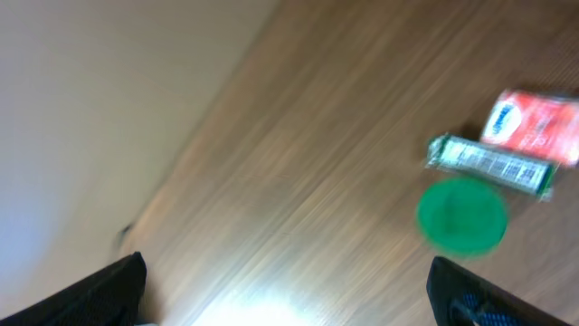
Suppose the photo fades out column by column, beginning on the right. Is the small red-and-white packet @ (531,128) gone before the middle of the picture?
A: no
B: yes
B
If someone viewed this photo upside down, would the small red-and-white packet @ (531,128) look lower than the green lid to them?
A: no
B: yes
B
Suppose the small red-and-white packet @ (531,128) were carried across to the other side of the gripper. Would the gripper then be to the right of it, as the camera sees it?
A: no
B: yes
B
